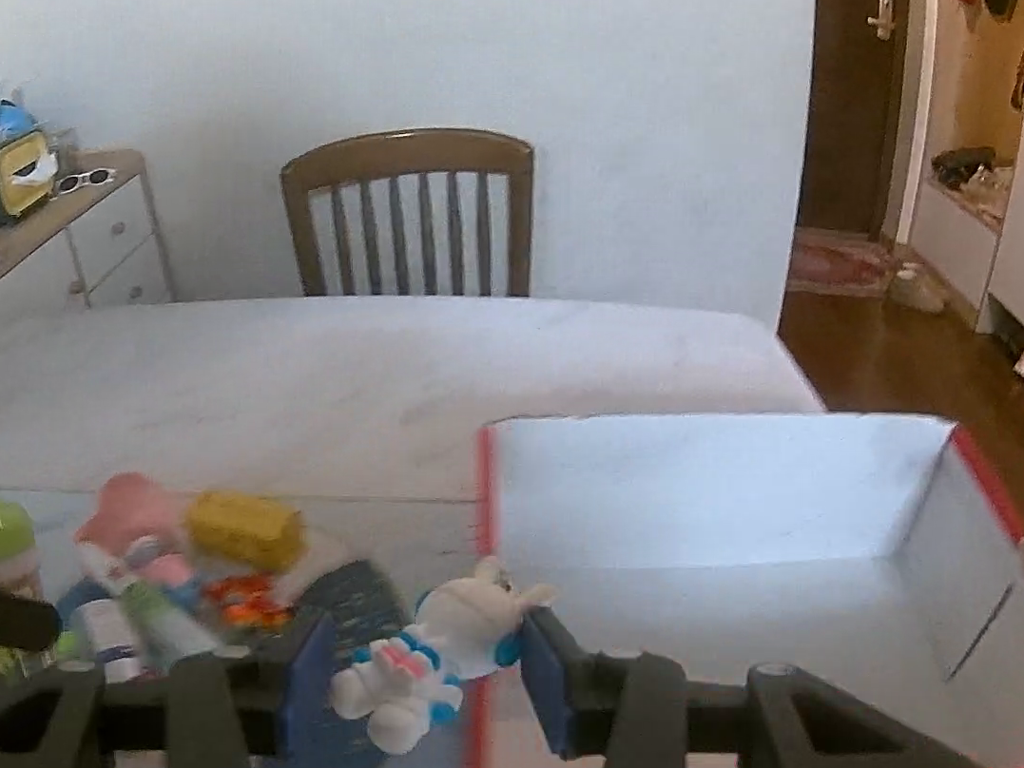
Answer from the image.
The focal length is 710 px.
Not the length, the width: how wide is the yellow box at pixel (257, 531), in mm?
42 mm
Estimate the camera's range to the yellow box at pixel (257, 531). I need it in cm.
42.3 cm
